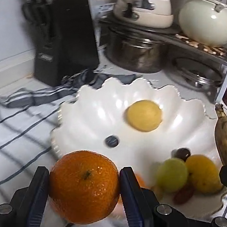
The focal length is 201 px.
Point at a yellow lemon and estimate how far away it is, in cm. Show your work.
Location: (144, 115)
Endpoints: (132, 103), (156, 128)
Apparent span = sqrt((156 - 132)**2 + (128 - 103)**2) = 35 px
Physical span ~ 6.1 cm
Distance from the camera = focal length * physical span / apparent span = 201 * 6.1 / 35 = 35.0 cm
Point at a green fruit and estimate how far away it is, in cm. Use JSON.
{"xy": [172, 175], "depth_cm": 24.1}
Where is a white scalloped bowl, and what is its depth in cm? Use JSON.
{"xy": [184, 108], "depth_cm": 35.0}
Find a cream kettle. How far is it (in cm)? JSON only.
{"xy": [205, 22], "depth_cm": 38.7}
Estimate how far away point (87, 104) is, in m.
0.342
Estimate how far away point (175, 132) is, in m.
0.351
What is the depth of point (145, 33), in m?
0.470
